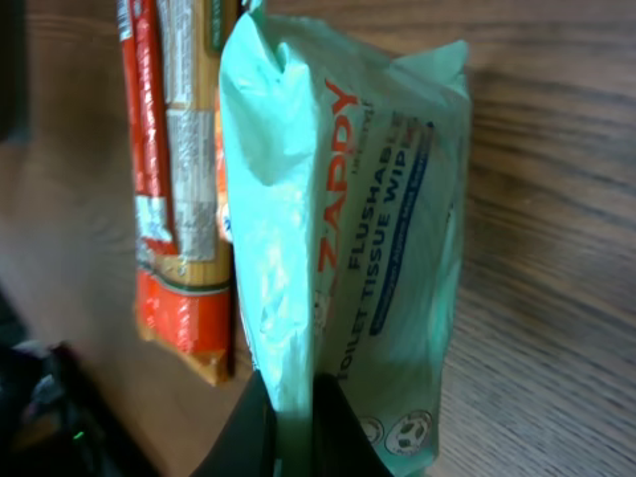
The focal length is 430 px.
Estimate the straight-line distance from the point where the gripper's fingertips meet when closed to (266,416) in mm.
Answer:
24

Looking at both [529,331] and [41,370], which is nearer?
[529,331]

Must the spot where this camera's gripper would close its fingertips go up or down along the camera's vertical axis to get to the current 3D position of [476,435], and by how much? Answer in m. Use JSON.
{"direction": "down", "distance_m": 0.042}

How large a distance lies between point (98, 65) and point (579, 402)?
1.256 ft

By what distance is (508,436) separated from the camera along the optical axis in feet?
0.527

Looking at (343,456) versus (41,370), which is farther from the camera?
(41,370)

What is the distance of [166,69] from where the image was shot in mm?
217

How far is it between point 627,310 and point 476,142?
2.76 inches

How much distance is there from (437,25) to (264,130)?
0.362 feet

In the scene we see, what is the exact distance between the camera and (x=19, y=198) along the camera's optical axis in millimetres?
553

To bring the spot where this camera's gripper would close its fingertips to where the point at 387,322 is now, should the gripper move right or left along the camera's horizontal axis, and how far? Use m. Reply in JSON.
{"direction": "right", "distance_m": 0.021}

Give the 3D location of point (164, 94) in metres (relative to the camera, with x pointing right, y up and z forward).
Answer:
(-0.080, 0.075, 0.220)

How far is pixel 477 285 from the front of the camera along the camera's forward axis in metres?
0.160

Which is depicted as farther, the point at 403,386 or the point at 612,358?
the point at 612,358

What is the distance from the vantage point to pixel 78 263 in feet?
1.434

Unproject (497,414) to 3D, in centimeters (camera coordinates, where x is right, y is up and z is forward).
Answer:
(6.7, -6.6, 16.3)

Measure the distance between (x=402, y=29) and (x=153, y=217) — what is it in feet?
0.514

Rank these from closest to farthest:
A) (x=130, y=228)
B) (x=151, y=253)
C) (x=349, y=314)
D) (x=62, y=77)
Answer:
(x=349, y=314)
(x=151, y=253)
(x=130, y=228)
(x=62, y=77)

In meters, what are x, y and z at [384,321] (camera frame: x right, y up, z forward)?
(0.016, -0.020, 0.103)

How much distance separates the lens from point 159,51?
216 millimetres

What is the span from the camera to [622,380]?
0.135 meters

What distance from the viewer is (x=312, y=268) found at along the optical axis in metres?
0.075

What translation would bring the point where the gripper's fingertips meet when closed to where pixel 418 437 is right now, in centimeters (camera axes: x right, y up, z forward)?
(3.1, -1.9, 2.1)

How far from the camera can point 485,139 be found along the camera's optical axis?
15.1cm

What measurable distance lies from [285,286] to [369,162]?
0.031 m

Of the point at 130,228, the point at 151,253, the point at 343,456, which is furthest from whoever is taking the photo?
the point at 130,228

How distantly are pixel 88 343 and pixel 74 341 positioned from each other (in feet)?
0.135
